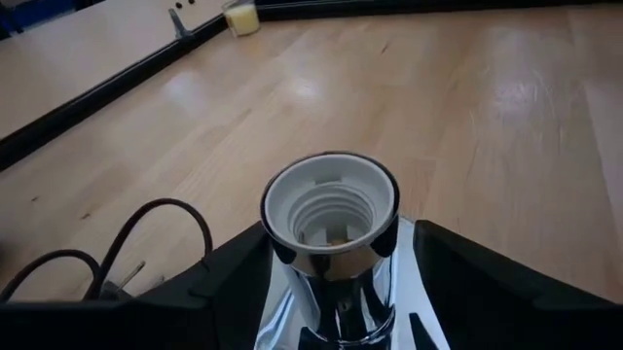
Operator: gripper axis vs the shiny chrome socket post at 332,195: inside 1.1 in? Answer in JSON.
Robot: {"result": true}
